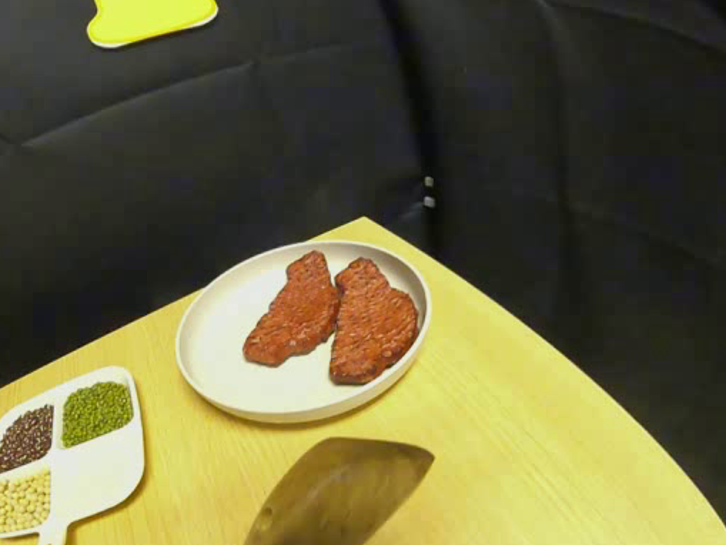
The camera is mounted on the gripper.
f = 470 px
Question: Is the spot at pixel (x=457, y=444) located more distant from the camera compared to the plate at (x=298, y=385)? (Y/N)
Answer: N

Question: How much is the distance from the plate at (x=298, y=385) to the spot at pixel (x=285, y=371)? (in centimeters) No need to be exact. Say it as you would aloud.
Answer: two centimetres

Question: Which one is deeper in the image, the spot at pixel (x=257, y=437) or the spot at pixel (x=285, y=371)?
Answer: the spot at pixel (x=285, y=371)

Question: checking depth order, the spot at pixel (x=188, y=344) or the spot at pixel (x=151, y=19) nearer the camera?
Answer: the spot at pixel (x=188, y=344)

